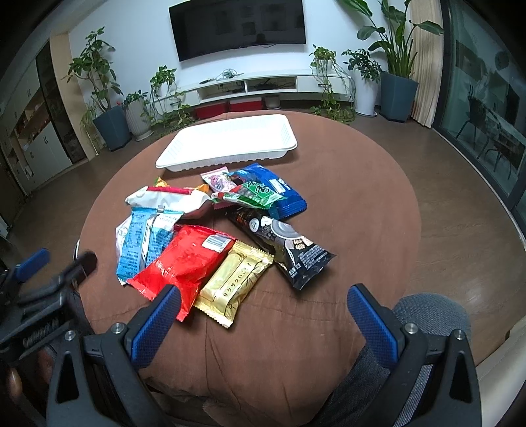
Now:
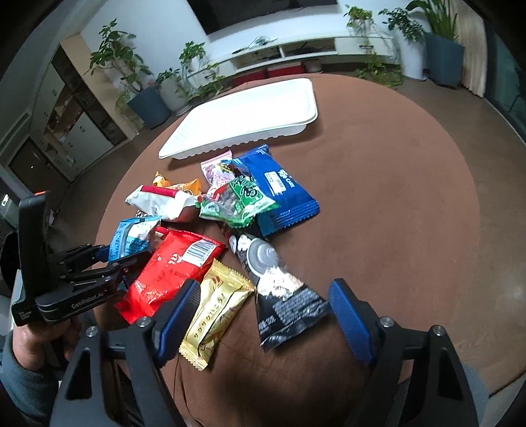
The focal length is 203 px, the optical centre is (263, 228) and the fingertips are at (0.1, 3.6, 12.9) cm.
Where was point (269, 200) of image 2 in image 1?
[278, 195]
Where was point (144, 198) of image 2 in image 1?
[150, 197]
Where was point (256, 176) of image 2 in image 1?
[263, 181]
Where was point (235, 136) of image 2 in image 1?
[228, 155]
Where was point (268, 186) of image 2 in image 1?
[273, 188]
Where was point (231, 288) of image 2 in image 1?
[254, 261]
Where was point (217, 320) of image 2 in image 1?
[245, 282]
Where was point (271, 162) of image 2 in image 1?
[271, 173]
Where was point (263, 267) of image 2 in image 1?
[285, 233]
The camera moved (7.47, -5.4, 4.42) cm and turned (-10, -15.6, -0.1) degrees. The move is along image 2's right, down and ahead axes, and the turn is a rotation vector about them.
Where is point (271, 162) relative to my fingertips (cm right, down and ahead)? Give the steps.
Match in image 1: (271, 173)
Lens distortion: small
With the camera's turn undone = (271, 173) rotated by (10, 15.6, 0.1) degrees = (331, 128)
Shift in x = 331 - 271 = 60 px
Pixels from centre = 331 - 263 = 68 px
Depth = (focal length · move right - pixels from centre · move ahead) / shift = (203 · 7.47 - 68 · 4.42) / 60 = (1516.41 - 300.56) / 60 = 1215.85 / 60 = 20.3 cm
Right of the camera ≈ 0.9 cm
Down from the camera ≈ -6.8 cm
Offset = (right, down, depth) - fingertips = (0.9, -6.8, 20.3) - (0.1, 3.6, 12.9) = (0.8, -10.4, 7.4) cm
If I closed now, would that point be between the fingertips? no
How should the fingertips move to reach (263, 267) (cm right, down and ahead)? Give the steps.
Match in image 1: (285, 233)
Lens distortion: small
With the camera's turn undone = (285, 233) rotated by (10, 15.6, 0.1) degrees = (345, 196)
Shift in x = 345 - 263 = 82 px
Pixels from centre = 345 - 263 = 82 px
Depth = (focal length · move right - pixels from centre · move ahead) / shift = (203 · 7.47 - 82 · 4.42) / 82 = (1516.41 - 362.44) / 82 = 1153.97 / 82 = 14.1 cm
Right of the camera = (x - centre x) · depth / focal length = (263 - 263) · 14.1 / 203 = 0.0 cm
Down from the camera = (y - centre y) · depth / focal length = (267 - 228) · 14.1 / 203 = 2.7 cm
Offset = (right, down, depth) - fingertips = (0.0, 2.7, 14.1) - (0.1, 3.6, 12.9) = (-0.1, -0.9, 1.2) cm
If I closed now, would that point be between the fingertips? maybe
